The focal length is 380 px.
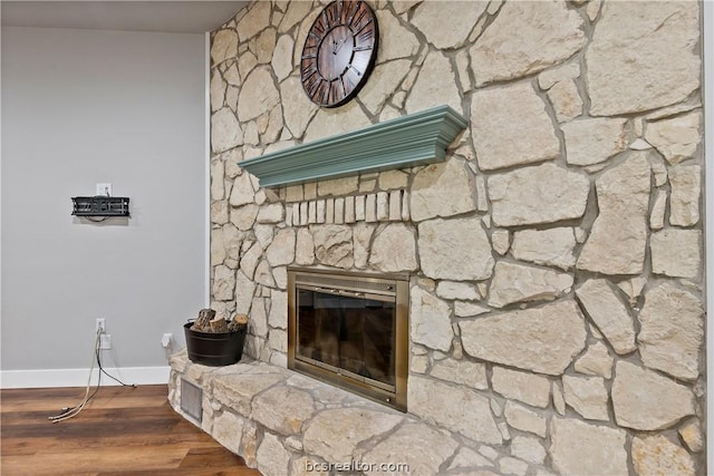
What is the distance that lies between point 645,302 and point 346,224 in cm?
124

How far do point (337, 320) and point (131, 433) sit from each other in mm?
1329

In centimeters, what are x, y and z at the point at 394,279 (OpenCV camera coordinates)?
(17, 19, 174)

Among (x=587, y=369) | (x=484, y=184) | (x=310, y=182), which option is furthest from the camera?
(x=310, y=182)

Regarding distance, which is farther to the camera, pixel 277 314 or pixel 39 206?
pixel 39 206

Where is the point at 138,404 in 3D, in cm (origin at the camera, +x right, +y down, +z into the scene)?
(-143, 109, 251)

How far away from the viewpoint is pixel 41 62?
9.21 feet

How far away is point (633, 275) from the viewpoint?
1138 mm

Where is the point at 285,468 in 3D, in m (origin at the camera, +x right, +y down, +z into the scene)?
(-0.32, 1.03, 1.71)

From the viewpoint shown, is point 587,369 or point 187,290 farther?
point 187,290

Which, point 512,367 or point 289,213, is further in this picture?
point 289,213

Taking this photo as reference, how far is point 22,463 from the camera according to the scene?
1853 millimetres

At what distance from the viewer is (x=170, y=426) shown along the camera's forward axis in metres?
2.23

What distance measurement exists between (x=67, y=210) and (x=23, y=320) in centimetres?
86

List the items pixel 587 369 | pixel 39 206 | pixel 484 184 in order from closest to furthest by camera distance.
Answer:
pixel 587 369
pixel 484 184
pixel 39 206

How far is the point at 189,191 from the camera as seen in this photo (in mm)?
2912

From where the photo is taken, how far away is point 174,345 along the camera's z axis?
2889 millimetres

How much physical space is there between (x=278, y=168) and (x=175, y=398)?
161 cm

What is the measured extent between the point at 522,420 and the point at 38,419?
269 cm

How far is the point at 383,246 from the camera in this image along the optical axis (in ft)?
5.83

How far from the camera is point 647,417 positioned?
1.11 meters

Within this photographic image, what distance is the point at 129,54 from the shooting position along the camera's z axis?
2.88m

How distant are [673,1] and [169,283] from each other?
3.10 meters
